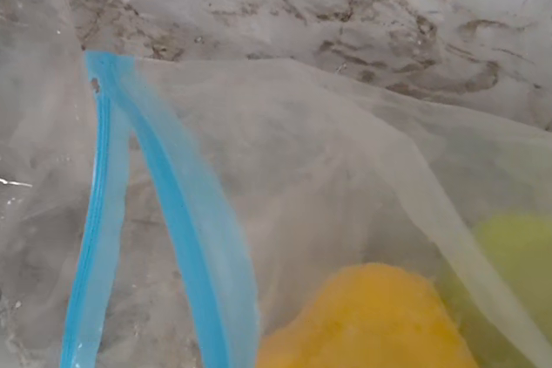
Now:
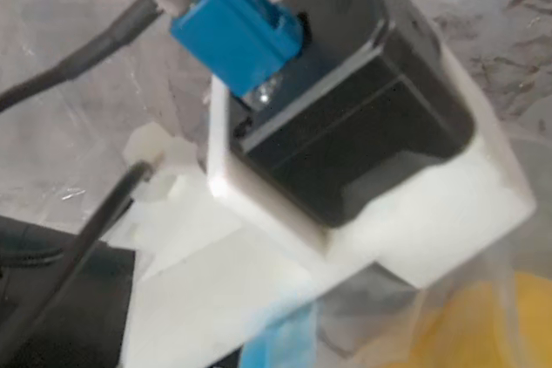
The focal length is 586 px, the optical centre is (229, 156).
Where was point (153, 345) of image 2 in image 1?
moved
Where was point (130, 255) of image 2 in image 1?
moved
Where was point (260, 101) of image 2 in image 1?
moved
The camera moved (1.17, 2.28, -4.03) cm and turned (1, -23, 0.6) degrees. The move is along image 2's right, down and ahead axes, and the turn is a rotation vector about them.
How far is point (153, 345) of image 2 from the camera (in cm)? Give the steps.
In image 1: it moved, so can't triangulate
Depth ≈ 13.1 cm
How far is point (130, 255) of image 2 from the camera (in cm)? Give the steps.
In image 1: it moved, so can't triangulate
Depth ≈ 14.4 cm
